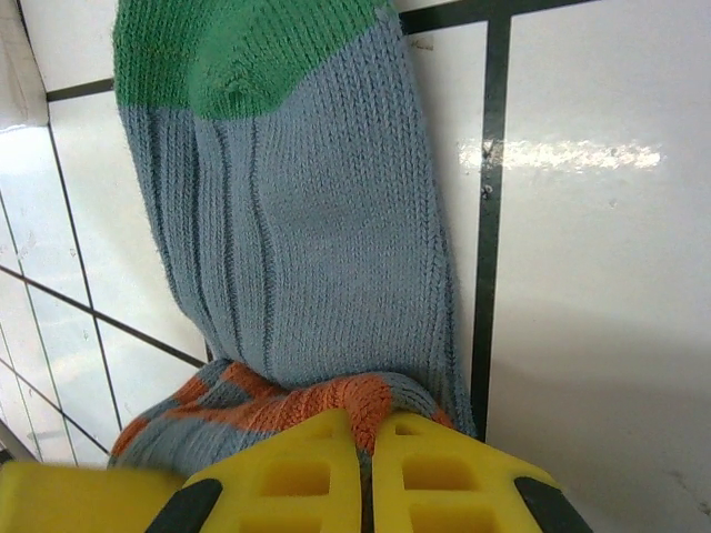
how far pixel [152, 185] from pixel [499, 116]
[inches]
around 3.6 inches

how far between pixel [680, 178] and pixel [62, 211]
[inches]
around 9.3 inches

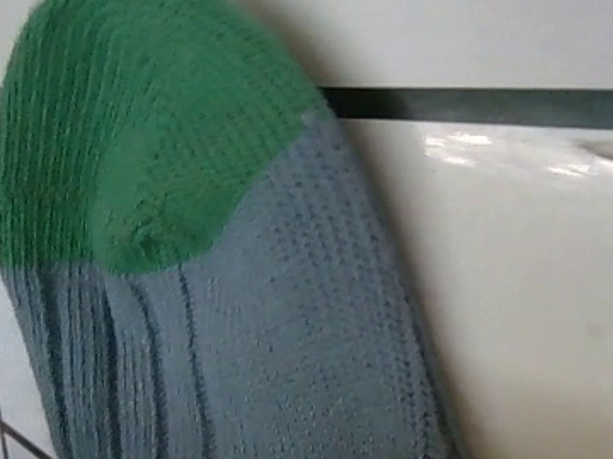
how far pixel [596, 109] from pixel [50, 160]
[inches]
around 3.8 inches

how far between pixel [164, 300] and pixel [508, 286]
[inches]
around 2.5 inches

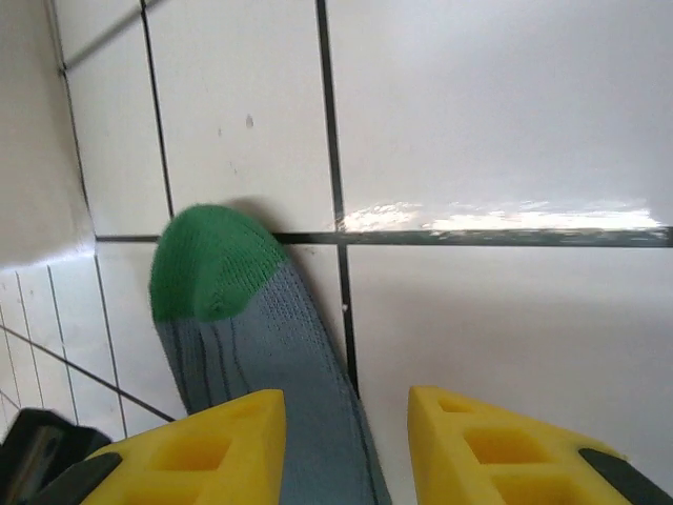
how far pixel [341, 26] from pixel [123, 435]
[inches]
around 11.3 inches

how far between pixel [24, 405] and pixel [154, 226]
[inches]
around 16.2 inches

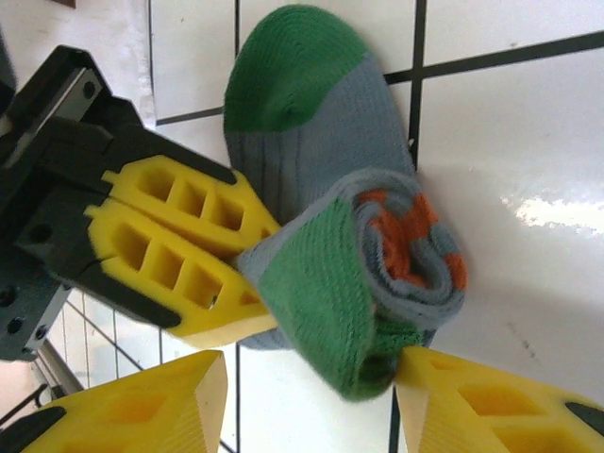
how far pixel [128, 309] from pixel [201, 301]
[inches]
around 0.8 inches

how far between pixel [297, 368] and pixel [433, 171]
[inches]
around 4.3 inches

